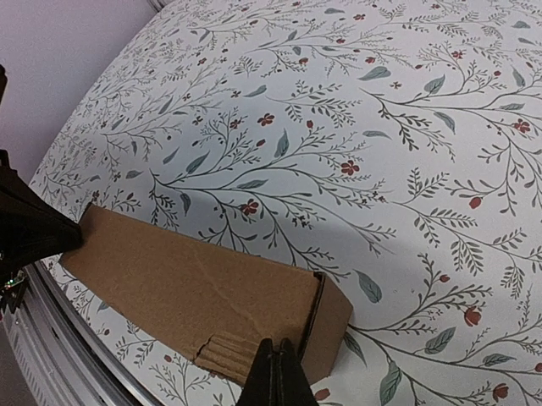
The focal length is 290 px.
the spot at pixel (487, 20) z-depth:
23.7 centimeters
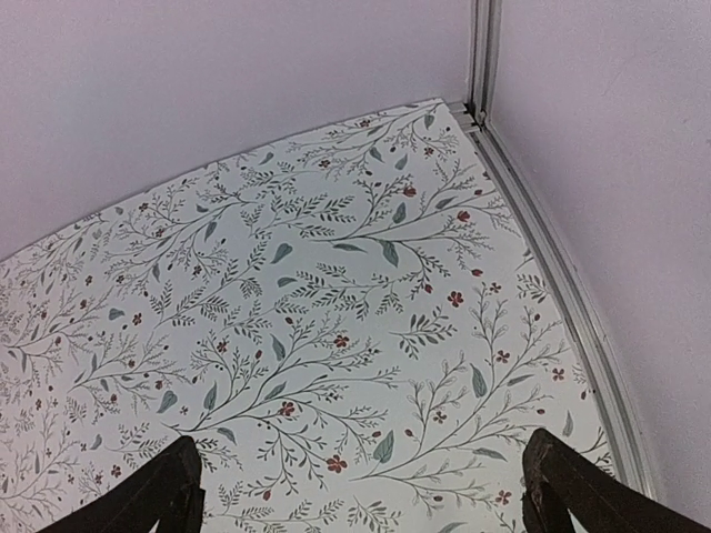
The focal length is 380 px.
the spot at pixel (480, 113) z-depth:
53.6 centimeters
